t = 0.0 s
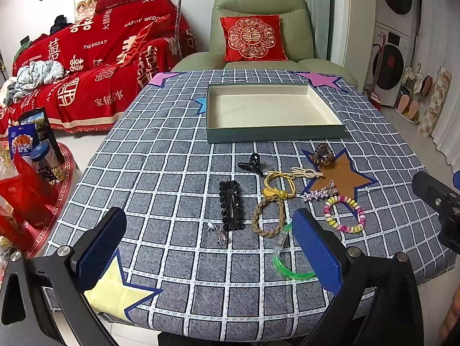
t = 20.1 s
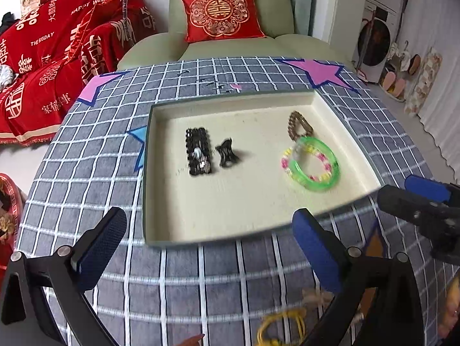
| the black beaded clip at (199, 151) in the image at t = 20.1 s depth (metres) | 0.25 |
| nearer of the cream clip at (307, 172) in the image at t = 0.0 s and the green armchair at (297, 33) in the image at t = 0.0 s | cream clip |
